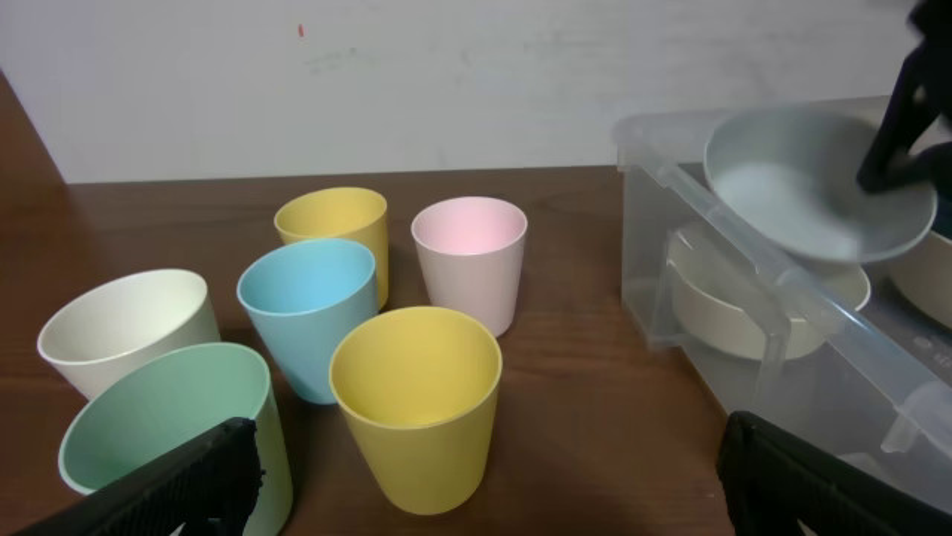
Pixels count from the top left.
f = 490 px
Could the gripper sweep through the whole right half of the photo and hit the part of the container at pixel x=881, y=377?
Answer:
yes
Which side edge of the image is the container at pixel x=881, y=377 close to, left or right?
Answer:
right
If the green cup at pixel x=203, y=386 had been mistakenly moved to exactly where the yellow cup at pixel x=418, y=359 is, which way would it need to go back in the image, right or left?
Answer:
left
Looking at this photo, which side of the yellow cup at pixel x=418, y=359 holds the green cup at pixel x=203, y=386, right or left?
Answer:
left
Would it be wrong to say the part of the small white bowl at pixel x=716, y=320 is in the left half of the picture?
Answer:
yes
